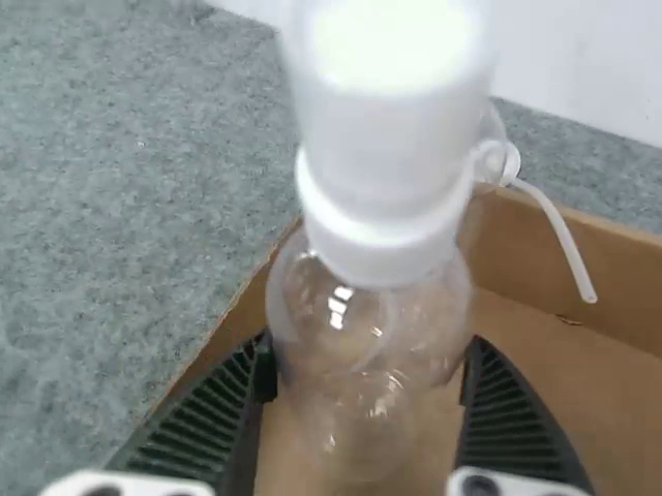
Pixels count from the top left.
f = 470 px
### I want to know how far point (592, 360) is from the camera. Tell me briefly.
21.7 cm, roughly.

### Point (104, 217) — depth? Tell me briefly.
26.8 cm, roughly.

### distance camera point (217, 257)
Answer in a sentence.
That's 25.3 cm.

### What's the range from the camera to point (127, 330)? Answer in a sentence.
Point (127, 330) sits about 22.4 cm away.

